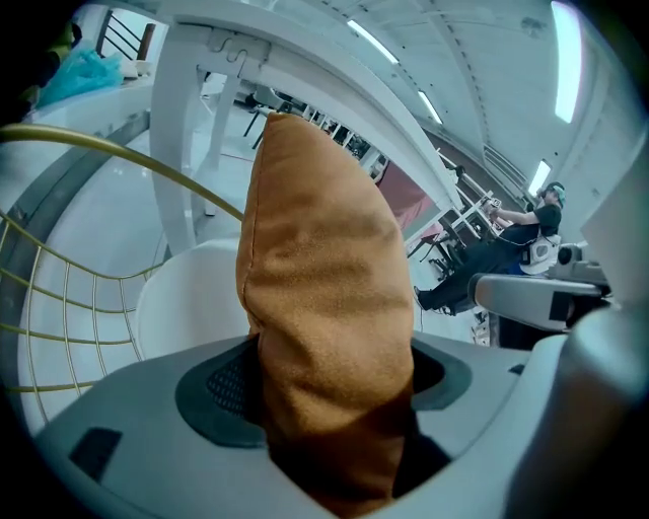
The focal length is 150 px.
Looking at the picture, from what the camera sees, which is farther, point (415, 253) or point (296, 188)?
point (415, 253)

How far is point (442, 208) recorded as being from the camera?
0.47 m

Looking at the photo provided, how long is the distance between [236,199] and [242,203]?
56mm

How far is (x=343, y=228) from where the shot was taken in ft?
0.28

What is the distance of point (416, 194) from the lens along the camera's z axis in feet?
2.78

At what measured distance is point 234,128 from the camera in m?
1.48

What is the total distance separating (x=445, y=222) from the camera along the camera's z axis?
132.0 centimetres

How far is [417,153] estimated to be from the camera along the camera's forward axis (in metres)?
0.25

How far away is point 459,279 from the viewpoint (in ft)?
3.80

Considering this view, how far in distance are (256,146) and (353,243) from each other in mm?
1998

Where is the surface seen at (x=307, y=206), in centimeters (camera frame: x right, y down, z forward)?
(-1.1, -3.0, 8.7)

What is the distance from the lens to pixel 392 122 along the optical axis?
18.2cm

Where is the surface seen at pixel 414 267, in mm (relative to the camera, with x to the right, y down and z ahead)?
(1155, 132, 1855)

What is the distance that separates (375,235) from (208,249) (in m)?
0.22

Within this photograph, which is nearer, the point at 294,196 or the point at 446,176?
the point at 294,196

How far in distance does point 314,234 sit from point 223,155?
1.66m

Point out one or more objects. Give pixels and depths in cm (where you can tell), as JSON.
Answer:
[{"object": "cushion", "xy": [321, 295], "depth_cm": 7.7}, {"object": "seat", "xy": [184, 299]}]

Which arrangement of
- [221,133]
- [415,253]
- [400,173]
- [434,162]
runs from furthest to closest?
[415,253] → [400,173] → [221,133] → [434,162]
